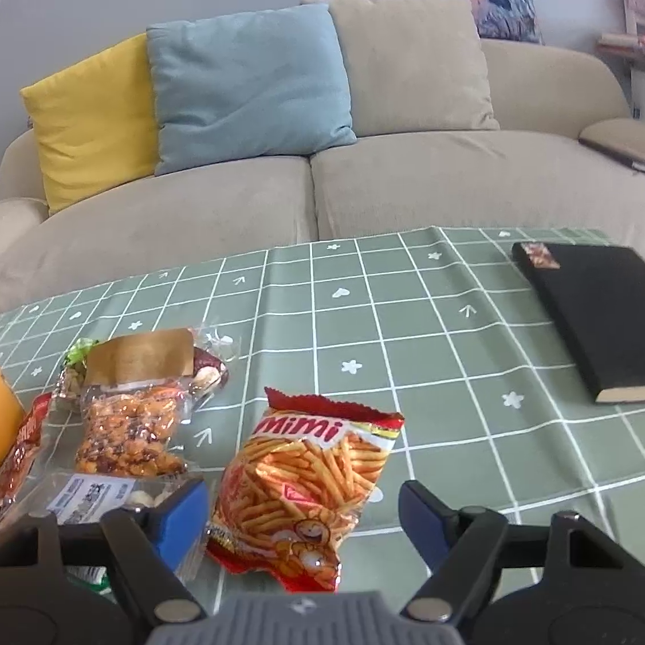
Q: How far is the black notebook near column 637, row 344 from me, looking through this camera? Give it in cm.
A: The camera is 23.2 cm from the black notebook near column 637, row 344.
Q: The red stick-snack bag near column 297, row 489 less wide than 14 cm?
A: Yes
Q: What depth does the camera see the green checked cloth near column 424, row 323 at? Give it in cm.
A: Around 30.4 cm.
